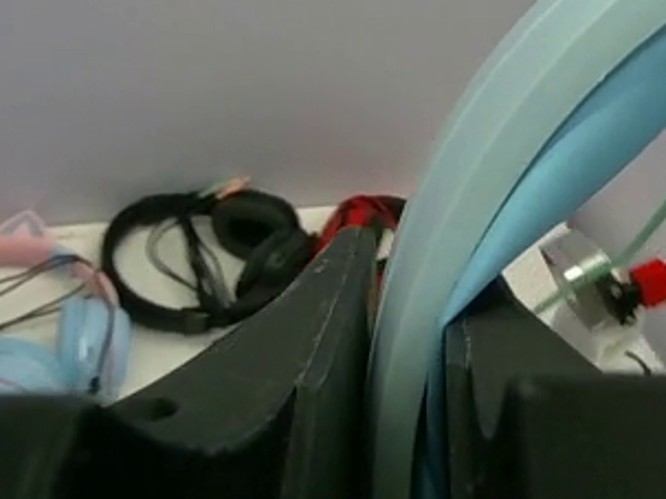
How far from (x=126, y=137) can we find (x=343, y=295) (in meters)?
0.734

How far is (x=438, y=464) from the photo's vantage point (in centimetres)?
10.6

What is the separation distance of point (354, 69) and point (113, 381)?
1.187ft

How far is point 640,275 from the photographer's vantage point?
1.362 ft

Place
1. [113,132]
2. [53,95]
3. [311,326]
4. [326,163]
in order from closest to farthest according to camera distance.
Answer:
[311,326] → [53,95] → [113,132] → [326,163]

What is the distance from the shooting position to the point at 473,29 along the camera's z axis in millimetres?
857

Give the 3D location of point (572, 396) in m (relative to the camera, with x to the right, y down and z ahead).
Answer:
(0.009, 0.006, 0.034)

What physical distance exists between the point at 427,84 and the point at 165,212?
0.972 ft

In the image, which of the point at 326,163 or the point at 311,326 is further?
the point at 326,163

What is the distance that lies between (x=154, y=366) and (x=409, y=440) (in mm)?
709

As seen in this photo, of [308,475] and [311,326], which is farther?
[311,326]

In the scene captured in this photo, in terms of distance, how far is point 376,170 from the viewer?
973 mm

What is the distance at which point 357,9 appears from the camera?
0.787 m

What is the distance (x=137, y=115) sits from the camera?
795mm

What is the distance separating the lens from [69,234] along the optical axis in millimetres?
860

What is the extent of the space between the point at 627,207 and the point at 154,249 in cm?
57.4

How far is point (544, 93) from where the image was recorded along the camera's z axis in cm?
9.8

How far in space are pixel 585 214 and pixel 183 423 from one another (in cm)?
109.8

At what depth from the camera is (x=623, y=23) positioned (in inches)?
3.77

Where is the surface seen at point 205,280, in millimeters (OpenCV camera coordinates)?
(-117, 27, 832)

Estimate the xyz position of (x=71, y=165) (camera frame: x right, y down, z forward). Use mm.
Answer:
(-237, -78, 815)

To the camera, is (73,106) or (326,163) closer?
(73,106)

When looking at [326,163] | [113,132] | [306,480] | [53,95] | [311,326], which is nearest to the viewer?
[306,480]
